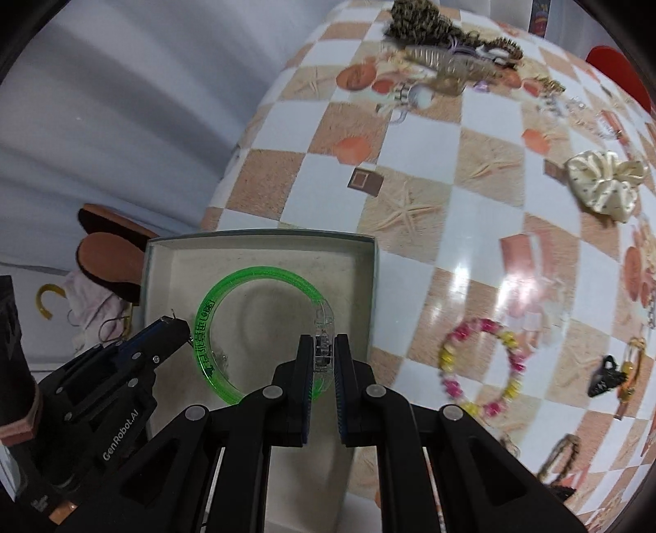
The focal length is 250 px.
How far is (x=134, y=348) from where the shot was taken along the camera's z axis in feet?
0.413

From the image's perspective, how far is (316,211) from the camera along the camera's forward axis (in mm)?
194

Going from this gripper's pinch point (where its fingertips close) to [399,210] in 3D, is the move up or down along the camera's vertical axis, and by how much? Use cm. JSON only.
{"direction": "up", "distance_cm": 8.7}

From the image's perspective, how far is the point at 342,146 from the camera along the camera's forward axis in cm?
19.5

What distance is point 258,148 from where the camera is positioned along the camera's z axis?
0.221 metres

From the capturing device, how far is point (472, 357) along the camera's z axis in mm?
147

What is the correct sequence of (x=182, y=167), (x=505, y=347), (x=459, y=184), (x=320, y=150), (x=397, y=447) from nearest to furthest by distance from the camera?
(x=397, y=447), (x=505, y=347), (x=459, y=184), (x=320, y=150), (x=182, y=167)

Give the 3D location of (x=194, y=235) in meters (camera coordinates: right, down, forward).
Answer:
(-0.105, -0.036, 0.188)

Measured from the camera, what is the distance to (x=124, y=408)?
0.259ft

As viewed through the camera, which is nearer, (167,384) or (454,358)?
(454,358)

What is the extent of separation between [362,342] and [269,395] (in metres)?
0.105

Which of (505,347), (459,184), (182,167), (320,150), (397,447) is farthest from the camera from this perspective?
(182,167)

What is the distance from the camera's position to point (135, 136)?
0.303 meters

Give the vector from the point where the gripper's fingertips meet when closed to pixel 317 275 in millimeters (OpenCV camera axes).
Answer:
(-4, -40, 55)

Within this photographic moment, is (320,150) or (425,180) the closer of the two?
(425,180)

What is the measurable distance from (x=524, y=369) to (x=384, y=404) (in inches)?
5.75

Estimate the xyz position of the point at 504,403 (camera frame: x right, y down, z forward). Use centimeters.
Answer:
(13.4, 9.1, 13.2)

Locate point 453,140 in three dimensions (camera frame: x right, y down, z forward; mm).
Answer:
(111, -116, 167)

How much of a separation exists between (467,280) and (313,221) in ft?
0.404

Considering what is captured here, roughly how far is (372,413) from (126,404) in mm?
110

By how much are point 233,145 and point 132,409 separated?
0.455 metres

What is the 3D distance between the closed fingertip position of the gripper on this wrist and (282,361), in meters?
0.068

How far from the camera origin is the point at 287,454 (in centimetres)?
17.3

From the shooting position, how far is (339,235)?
5.94 inches

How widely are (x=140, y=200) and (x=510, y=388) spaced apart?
24.28 inches

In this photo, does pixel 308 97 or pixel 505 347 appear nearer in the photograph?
pixel 505 347

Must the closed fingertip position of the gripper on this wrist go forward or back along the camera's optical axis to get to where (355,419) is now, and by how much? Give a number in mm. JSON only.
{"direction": "back", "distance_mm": 62}
